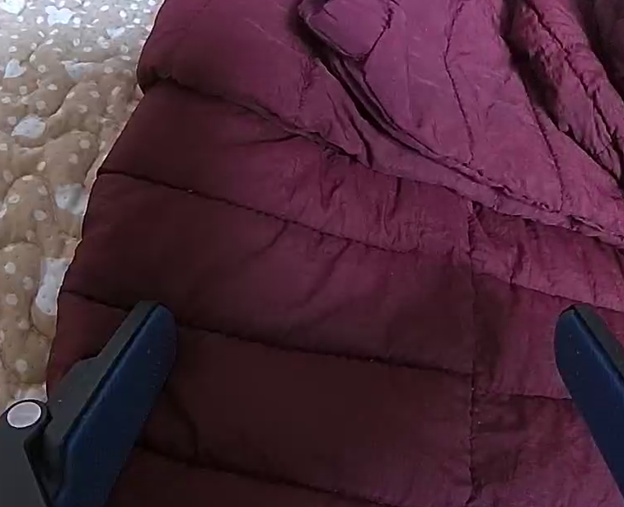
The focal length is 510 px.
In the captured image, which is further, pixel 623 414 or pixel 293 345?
pixel 293 345

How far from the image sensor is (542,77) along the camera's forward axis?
6.92 inches

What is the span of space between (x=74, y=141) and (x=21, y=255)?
4.7 centimetres

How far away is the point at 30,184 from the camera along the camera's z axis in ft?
0.481

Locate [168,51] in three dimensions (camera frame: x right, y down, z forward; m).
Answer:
(-0.046, -0.061, 0.145)

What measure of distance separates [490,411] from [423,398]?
20 mm

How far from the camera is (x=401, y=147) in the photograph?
0.161 metres

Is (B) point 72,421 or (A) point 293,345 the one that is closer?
(B) point 72,421

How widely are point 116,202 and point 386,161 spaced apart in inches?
3.35

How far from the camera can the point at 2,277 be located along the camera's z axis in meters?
0.129

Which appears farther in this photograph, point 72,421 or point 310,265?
point 310,265

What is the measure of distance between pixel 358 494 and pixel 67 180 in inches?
4.98

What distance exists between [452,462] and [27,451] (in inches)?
3.82

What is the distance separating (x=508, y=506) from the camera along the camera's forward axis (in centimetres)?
11.4

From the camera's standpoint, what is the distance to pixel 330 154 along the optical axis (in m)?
0.159

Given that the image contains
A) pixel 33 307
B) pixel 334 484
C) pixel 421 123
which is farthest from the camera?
pixel 421 123

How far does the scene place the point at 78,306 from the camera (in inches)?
4.44

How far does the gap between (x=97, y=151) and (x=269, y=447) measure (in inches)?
4.45

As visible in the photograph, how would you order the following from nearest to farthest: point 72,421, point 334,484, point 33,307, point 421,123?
point 72,421 → point 334,484 → point 33,307 → point 421,123

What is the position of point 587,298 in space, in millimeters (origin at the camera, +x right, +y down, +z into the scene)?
(97, 19, 162)

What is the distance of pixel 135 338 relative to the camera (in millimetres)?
97

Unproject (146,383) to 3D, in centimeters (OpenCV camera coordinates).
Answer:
(-3.4, 2.7, 9.8)

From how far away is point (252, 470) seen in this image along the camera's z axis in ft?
0.346
